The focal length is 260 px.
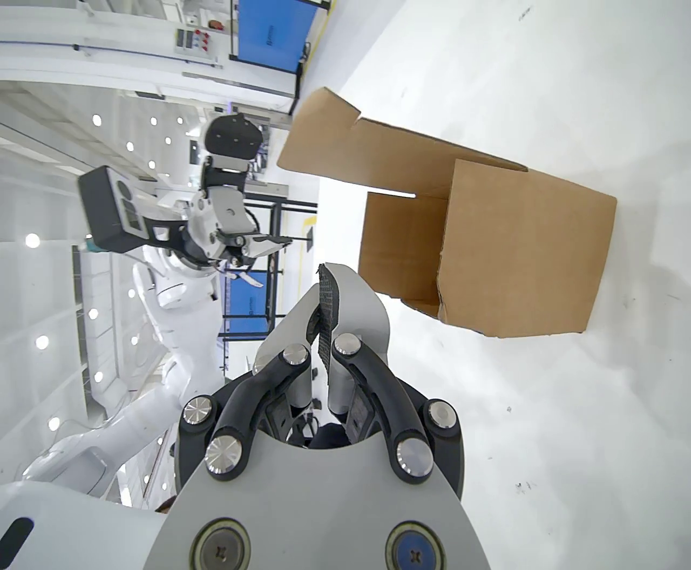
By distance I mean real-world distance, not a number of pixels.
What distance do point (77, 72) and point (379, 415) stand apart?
15.894 feet

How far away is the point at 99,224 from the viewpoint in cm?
20.4

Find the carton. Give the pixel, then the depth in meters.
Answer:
[518, 253], 0.118 meters

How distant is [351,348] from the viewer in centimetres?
8.0

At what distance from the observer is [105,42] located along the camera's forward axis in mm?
2810

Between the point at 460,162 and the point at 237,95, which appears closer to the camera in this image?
the point at 460,162

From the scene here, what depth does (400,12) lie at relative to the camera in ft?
1.11

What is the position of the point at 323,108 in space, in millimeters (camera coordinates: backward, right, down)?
(-89, -3, -59)

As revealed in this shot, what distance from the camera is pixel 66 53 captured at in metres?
2.66

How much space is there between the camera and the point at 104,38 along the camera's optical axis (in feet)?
9.16

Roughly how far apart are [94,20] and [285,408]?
4916 mm

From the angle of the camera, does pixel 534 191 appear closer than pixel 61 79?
Yes

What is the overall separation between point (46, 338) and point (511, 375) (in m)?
5.21

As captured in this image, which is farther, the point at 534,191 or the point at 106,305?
the point at 106,305

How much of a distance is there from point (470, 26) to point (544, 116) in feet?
0.46

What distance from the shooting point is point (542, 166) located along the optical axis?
0.557 ft

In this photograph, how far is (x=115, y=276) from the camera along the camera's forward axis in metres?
4.64

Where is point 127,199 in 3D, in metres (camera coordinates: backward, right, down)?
(-0.227, -0.183, -0.069)
